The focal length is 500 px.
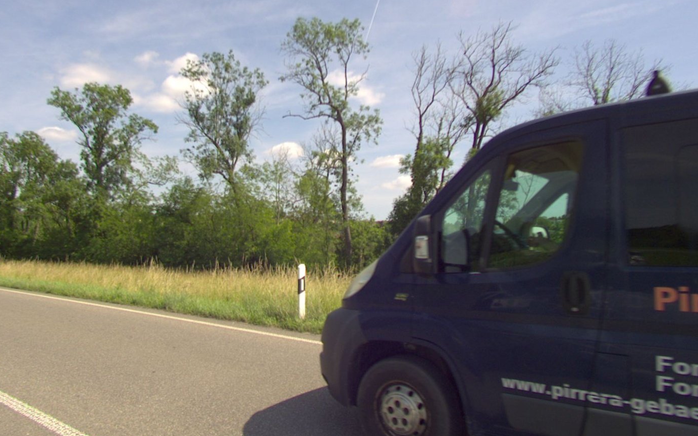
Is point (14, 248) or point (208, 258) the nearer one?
point (208, 258)

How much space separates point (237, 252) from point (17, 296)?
1373 inches

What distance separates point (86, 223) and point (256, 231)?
2150 cm

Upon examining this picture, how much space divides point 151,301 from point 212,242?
33.3 m

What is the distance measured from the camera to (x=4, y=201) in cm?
6024

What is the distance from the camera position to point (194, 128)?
4523cm

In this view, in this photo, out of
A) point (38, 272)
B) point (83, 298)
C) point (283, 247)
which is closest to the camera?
point (83, 298)

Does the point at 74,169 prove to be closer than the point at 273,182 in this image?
No

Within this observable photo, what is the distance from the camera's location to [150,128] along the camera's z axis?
54.4 meters

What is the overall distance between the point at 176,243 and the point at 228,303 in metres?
38.4

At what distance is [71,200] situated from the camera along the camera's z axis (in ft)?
157

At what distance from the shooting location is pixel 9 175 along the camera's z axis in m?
60.5

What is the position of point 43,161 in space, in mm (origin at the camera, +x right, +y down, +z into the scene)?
(-32271, -5807, 49633)

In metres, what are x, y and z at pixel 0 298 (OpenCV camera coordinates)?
(-8.44, 1.90, 11.21)

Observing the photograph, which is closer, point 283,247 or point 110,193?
point 283,247

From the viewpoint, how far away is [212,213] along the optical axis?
45631 millimetres

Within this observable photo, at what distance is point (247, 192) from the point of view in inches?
1646

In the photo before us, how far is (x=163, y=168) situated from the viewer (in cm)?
5709

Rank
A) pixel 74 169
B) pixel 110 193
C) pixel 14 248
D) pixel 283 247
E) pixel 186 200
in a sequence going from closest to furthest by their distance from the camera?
pixel 283 247 → pixel 186 200 → pixel 110 193 → pixel 14 248 → pixel 74 169

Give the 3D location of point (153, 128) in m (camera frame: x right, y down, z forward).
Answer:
(-22.28, -9.84, 54.97)

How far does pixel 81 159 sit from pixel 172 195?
21.3 m

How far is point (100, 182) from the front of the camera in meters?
52.4

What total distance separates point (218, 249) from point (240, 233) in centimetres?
259
